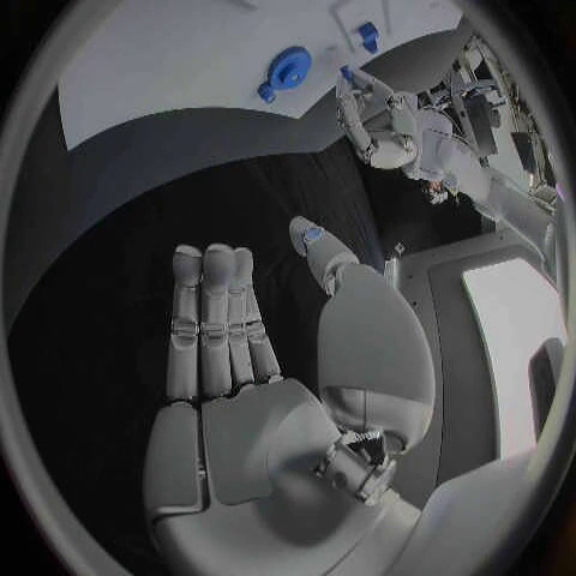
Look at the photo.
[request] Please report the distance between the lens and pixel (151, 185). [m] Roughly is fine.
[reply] That's 0.19 metres.
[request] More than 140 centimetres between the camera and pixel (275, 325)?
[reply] Nope
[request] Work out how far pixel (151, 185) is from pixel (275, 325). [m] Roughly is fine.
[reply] They're about 0.62 metres apart.
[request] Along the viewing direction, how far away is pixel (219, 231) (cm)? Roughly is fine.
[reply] I'd estimate 61 centimetres.
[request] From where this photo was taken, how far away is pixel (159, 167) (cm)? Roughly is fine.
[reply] Roughly 17 centimetres from the viewpoint.
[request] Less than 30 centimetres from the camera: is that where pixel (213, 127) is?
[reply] Yep
